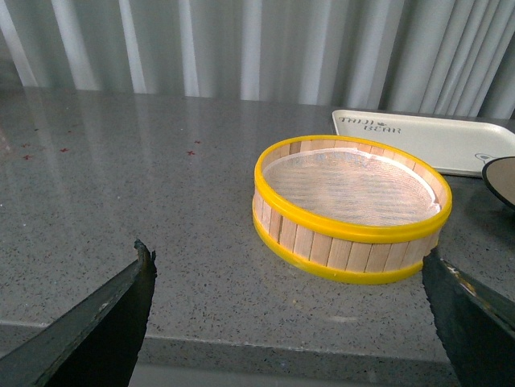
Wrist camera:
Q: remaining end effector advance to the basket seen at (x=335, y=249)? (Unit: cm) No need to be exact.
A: 16 centimeters
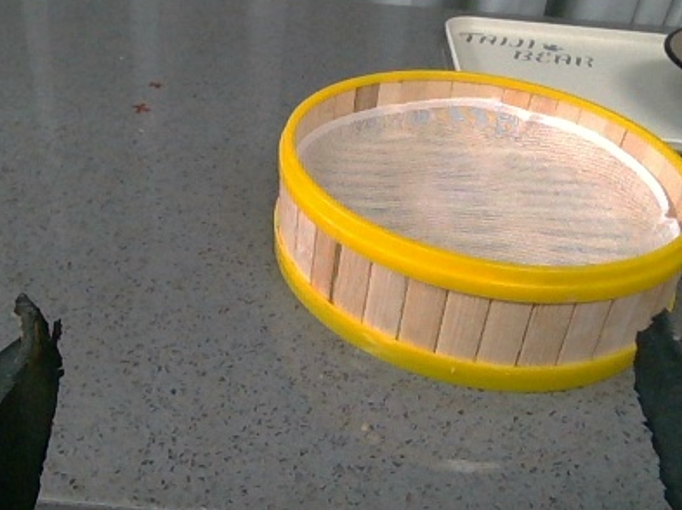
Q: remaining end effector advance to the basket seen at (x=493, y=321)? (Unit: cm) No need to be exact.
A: 15 centimeters
